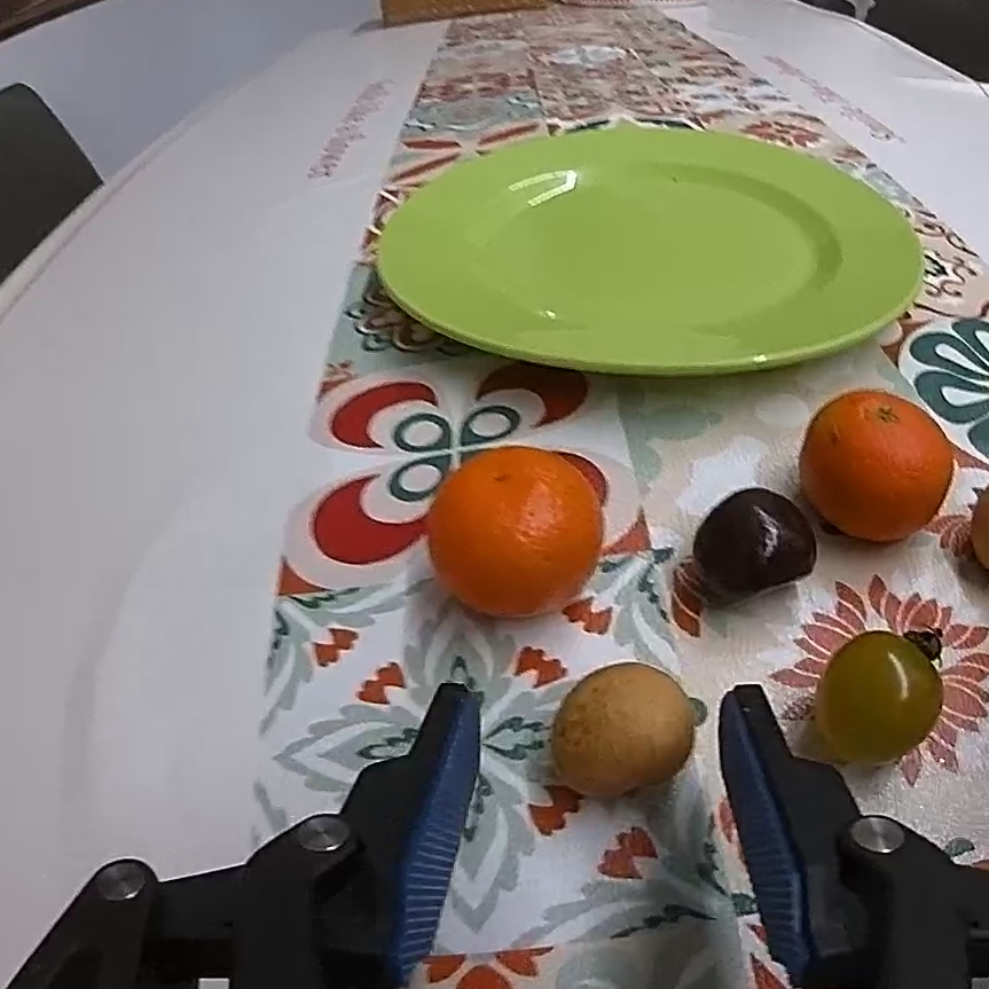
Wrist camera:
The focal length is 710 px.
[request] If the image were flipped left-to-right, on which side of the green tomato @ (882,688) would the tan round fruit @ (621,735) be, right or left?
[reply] Right
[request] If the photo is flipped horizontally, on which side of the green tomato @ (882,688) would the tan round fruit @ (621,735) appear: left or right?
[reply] Right
